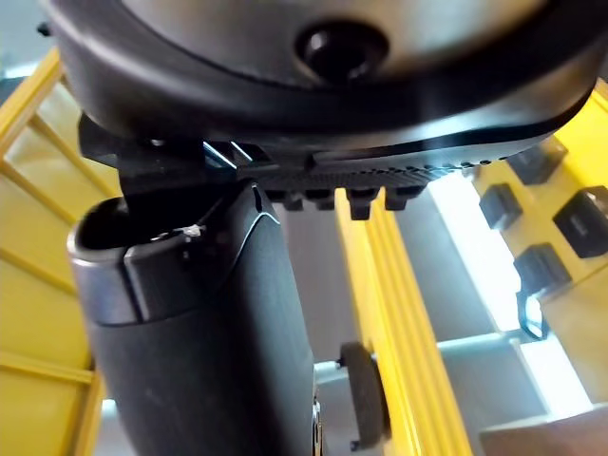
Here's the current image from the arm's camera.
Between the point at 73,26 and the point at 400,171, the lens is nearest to the point at 73,26.
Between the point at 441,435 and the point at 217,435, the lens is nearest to the point at 217,435.
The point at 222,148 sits 7.1 centimetres from the camera.
